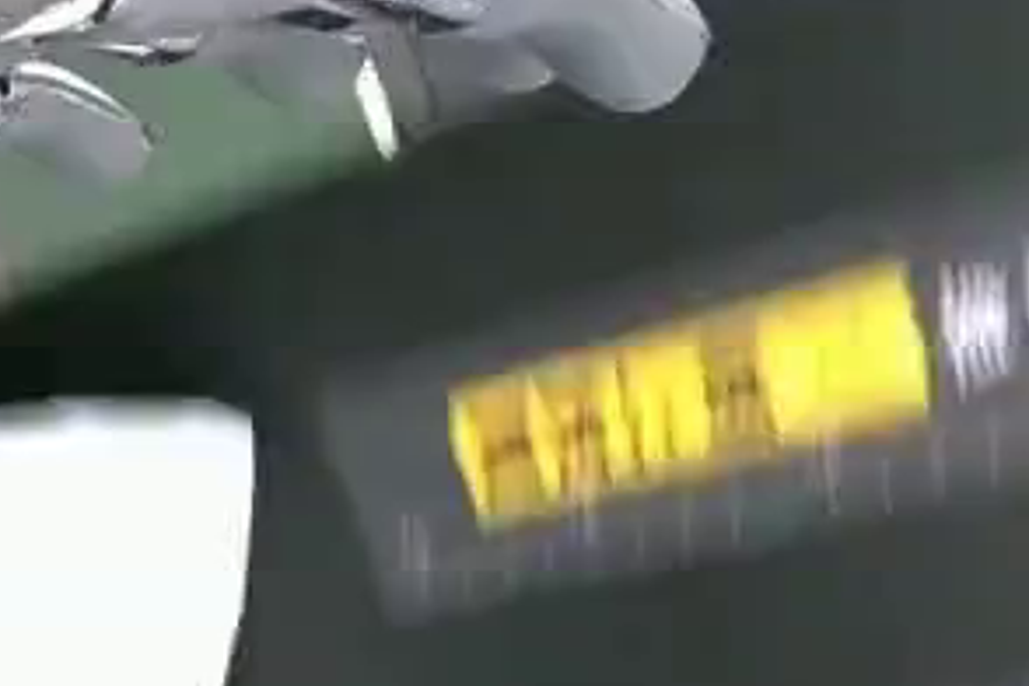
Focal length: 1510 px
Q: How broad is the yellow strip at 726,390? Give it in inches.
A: Approximately 1.1 in
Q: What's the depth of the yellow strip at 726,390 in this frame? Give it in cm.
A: Approximately 26.5 cm
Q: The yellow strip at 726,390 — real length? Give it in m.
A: Approximately 0.087 m
